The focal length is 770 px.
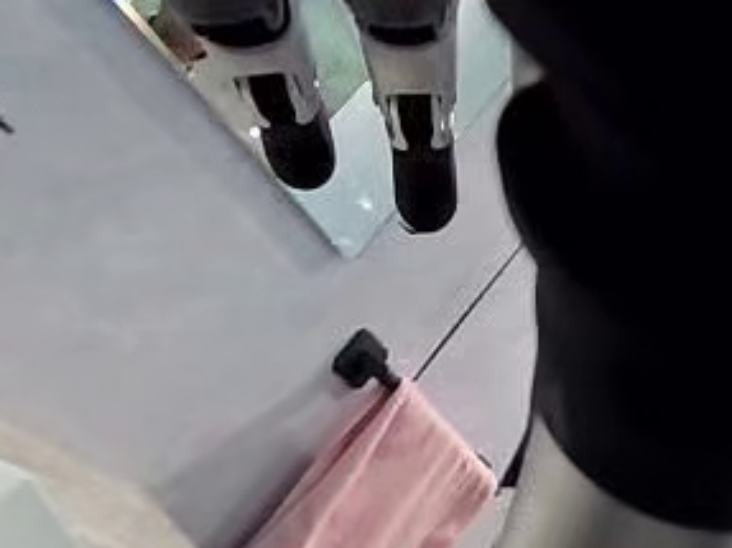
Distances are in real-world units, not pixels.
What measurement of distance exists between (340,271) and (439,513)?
0.36 meters

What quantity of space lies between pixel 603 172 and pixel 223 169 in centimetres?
67.6

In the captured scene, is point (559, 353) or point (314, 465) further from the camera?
point (314, 465)

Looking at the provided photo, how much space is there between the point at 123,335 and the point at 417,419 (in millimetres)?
338

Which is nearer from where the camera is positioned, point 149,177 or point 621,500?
point 621,500

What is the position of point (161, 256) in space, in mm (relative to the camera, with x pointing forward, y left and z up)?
(713, 171, 14)

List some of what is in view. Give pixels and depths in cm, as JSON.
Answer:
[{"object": "pink towel", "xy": [353, 541], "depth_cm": 89.2}]

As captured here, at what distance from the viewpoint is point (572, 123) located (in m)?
0.06

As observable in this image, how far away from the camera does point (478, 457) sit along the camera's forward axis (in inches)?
38.69

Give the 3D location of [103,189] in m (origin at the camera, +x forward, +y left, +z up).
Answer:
(0.667, 0.202, 0.065)

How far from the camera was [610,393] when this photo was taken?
0.236 feet

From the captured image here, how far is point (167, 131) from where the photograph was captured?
68.0 cm

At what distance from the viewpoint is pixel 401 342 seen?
897 millimetres

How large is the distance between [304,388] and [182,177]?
0.27 meters

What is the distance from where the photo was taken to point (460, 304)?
924mm

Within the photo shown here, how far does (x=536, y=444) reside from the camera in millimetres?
93

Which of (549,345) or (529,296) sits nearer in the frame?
(549,345)

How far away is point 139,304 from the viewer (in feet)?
2.35
